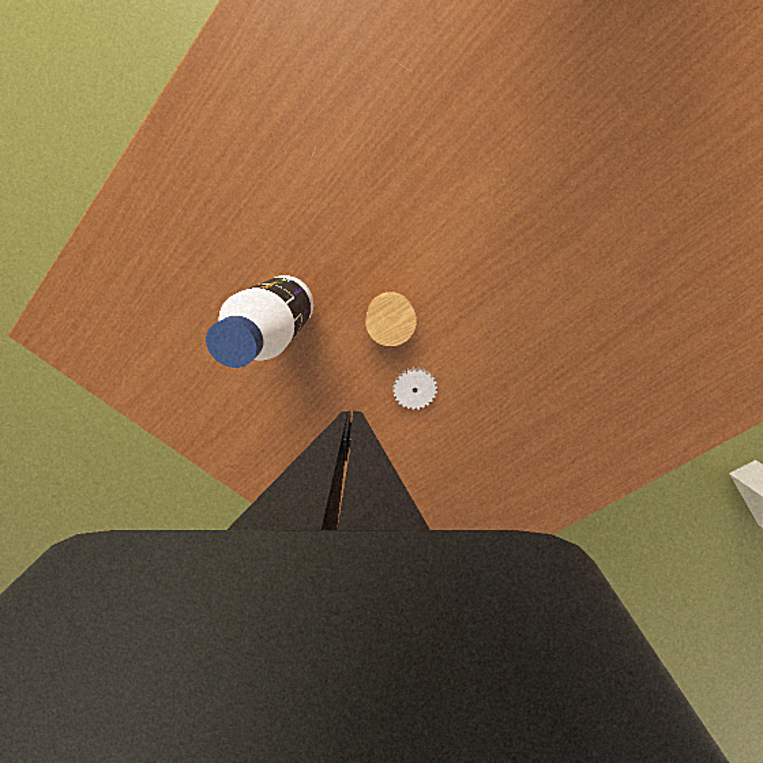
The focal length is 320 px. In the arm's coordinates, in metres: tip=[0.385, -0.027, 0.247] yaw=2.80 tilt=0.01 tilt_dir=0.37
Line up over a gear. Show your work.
Gear: pixel (416, 382)
Spot straight below the gripper: (366, 322)
Error right in the image ≈ 0.052 m
Error up in the image ≈ -0.066 m
Image right, in the arm's axes = (cos(yaw), sin(yaw)) = (cos(2.80), sin(2.80)) = (-0.942, 0.335)
Image up, in the arm's axes = (-sin(yaw), cos(yaw)) = (-0.335, -0.942)
Move = error right × image right + error up × image up = 0.052 × (-0.942, 0.335) + (-0.066) × (-0.335, -0.942) = (-0.027, 0.080) m
Goal = tip + move = (0.385, -0.027) + (-0.027, 0.080) = (0.358, 0.053) m
Length of the move = √((-0.027)² + 0.080²) = 0.084 m
Lined up to begin with (within 0.02 m)? 0.084 ≥ 0.02, so no
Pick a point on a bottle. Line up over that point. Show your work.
Bottle: pixel (259, 322)
Spot straight below the gripper: (366, 322)
Error right in the image ≈ -0.065 m
Error up in the image ≈ 0.022 m
Image right, in the arm's axes = (cos(yaw), sin(yaw)) = (cos(2.80), sin(2.80)) = (-0.942, 0.335)
Image up, in the arm's axes = (-sin(yaw), cos(yaw)) = (-0.335, -0.942)
Move = error right × image right + error up × image up = -0.065 × (-0.942, 0.335) + 0.022 × (-0.335, -0.942) = (0.054, -0.042) m
Goal = tip + move = (0.385, -0.027) + (0.054, -0.042) = (0.439, -0.069) m
Length of the move = √(0.054² + (-0.042)²) = 0.068 m
Lined up to begin with (within 0.02 m)? 0.068 ≥ 0.02, so no
